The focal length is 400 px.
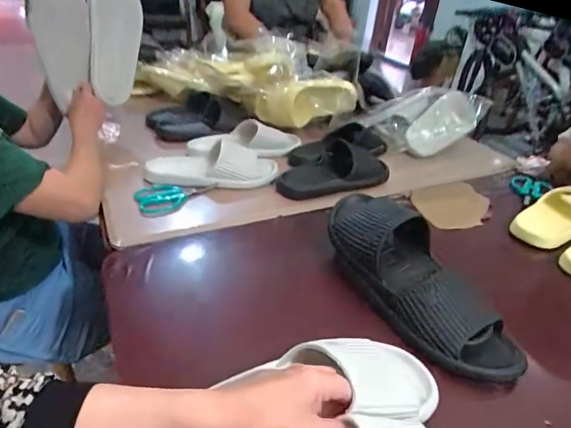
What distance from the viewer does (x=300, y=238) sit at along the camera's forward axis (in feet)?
2.266

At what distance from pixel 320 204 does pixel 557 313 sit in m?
0.411

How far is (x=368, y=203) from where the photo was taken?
2.037 ft

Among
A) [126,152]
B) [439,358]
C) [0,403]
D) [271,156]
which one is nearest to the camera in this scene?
[0,403]

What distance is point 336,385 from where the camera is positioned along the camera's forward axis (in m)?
0.355

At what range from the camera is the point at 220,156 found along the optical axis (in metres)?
0.787

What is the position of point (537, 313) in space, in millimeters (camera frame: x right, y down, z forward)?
(383, 151, 625)

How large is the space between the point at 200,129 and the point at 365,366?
73.8 centimetres

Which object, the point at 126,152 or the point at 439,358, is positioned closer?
the point at 439,358

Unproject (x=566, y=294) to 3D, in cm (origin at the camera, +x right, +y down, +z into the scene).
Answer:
(44.9, 12.9, 65.7)

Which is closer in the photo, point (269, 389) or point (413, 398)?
point (269, 389)

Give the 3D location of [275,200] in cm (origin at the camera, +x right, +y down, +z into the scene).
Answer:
(-2.0, -2.6, 77.7)

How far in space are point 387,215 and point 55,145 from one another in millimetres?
825

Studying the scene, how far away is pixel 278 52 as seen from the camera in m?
0.968

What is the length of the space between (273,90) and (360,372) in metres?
0.679

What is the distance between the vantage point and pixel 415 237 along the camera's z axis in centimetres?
55.2

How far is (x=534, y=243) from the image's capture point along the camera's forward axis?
2.402 feet

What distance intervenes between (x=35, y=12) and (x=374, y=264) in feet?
2.642

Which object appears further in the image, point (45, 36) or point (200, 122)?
point (200, 122)

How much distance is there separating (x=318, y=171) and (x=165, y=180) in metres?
0.313

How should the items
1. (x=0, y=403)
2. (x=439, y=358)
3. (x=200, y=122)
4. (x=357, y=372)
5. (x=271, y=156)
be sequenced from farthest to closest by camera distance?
(x=200, y=122) > (x=271, y=156) > (x=439, y=358) > (x=357, y=372) > (x=0, y=403)

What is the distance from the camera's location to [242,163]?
793mm

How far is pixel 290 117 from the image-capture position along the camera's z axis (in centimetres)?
101.5
